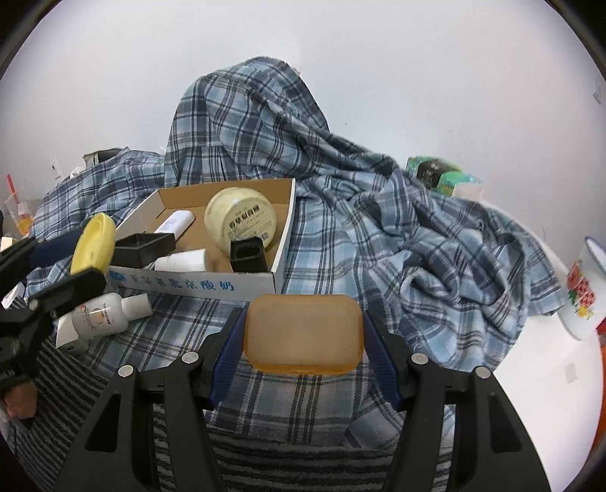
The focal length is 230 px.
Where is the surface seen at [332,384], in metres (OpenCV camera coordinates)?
(0.021, 0.092, 0.143)

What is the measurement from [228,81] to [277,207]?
217 mm

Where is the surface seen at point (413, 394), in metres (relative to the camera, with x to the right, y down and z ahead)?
(0.037, 0.047, 0.060)

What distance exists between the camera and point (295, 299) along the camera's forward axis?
11.8 cm

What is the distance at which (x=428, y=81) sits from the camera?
33.1cm

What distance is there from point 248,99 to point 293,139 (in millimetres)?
99

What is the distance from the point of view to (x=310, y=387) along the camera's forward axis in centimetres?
14.6

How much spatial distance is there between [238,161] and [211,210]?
0.509ft

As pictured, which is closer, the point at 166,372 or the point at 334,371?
the point at 166,372

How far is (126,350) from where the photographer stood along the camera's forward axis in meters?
0.159

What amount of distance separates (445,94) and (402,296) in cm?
46.4

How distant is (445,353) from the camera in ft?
0.497

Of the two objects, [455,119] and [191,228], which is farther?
[455,119]

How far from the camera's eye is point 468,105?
34.0 cm

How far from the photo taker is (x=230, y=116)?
0.970ft

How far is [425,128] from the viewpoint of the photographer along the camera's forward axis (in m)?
0.402

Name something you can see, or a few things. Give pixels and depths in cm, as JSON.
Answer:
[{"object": "amber case", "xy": [303, 332], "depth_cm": 10.8}]

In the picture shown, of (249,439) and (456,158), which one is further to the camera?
(456,158)
